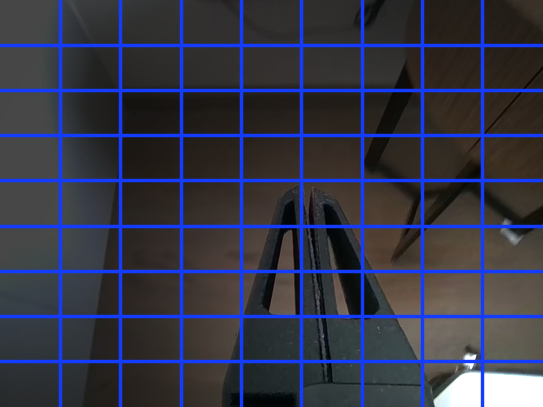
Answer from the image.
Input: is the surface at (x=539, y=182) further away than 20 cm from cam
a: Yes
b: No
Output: a
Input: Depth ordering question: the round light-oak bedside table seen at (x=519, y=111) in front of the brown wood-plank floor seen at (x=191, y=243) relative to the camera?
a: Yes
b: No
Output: a
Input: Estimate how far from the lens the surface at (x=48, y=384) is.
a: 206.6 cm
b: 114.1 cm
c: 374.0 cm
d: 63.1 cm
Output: d
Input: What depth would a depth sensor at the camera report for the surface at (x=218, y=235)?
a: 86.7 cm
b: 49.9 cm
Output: a
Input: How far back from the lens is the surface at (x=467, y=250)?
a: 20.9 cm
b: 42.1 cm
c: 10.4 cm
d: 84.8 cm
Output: d
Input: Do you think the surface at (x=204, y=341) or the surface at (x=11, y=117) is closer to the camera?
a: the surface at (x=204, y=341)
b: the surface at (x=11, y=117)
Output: b
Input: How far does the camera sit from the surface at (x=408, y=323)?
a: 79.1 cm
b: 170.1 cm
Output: a
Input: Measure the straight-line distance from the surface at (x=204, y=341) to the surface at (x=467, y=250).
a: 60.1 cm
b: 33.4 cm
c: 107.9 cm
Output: a
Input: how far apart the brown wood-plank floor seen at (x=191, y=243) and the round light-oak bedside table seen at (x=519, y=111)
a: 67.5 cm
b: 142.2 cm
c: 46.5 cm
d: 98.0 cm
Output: a
